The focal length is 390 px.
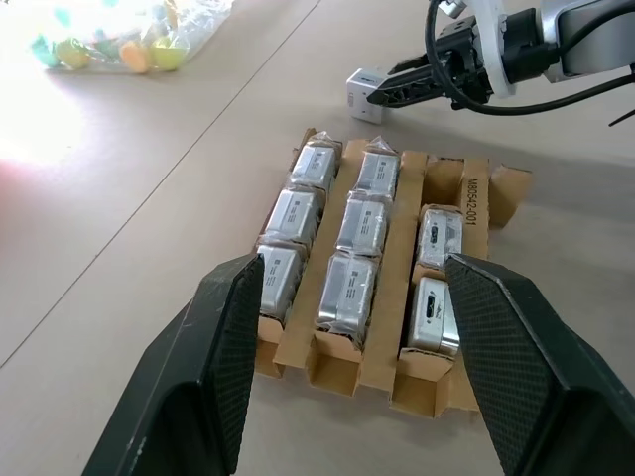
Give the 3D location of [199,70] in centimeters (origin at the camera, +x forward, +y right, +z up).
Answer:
(43.1, -13.1, 19.0)

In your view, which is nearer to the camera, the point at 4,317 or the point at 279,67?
the point at 4,317

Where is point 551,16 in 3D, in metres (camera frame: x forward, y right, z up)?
(0.238, 0.144, 0.139)

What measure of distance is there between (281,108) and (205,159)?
95mm

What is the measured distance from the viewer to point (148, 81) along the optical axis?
1.383ft

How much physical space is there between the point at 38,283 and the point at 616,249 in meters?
0.403

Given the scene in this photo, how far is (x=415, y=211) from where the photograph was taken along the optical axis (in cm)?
25.2

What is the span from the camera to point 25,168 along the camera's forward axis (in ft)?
1.130

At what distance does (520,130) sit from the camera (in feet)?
1.153

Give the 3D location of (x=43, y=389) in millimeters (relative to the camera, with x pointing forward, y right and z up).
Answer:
(222, -158, -85)

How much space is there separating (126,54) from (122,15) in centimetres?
3.5

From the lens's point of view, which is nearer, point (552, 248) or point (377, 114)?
point (552, 248)

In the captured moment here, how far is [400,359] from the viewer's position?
7.94 inches

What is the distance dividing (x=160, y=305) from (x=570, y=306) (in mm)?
262

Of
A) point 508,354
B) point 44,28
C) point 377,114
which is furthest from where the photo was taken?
point 44,28

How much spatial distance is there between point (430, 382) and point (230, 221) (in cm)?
17.9

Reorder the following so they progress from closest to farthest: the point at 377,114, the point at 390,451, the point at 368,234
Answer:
the point at 390,451
the point at 368,234
the point at 377,114

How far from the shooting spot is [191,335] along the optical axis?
0.220 feet

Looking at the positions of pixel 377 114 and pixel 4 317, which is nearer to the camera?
pixel 4 317

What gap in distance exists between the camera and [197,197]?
0.315m

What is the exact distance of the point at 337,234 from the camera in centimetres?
24.3

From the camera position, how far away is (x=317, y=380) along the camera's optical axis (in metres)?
0.216

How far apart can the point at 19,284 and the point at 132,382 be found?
0.271 m
